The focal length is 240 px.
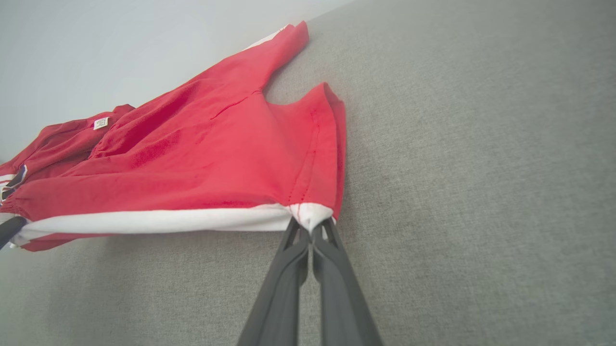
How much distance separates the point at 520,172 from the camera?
0.13m

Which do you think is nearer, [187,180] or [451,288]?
[451,288]

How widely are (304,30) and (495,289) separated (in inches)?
12.74

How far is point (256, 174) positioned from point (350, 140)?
75 millimetres

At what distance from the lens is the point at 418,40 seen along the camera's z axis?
0.21 meters

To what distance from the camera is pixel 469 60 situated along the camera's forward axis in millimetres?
176

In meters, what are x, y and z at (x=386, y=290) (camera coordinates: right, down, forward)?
(0.040, 0.052, 0.123)

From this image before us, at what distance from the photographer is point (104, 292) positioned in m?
0.21

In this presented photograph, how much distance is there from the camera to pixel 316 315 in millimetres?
132

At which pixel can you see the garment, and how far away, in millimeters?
[206,143], 227 millimeters

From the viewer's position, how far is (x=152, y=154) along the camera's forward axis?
240mm

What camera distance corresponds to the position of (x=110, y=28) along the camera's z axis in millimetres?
579

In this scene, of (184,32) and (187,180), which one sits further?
(184,32)

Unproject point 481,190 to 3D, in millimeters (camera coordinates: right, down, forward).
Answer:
(95, 0, 129)

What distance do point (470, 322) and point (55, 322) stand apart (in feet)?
1.21

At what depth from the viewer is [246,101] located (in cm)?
24.5

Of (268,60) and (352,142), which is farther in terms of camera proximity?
(268,60)

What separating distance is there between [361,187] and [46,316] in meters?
0.36
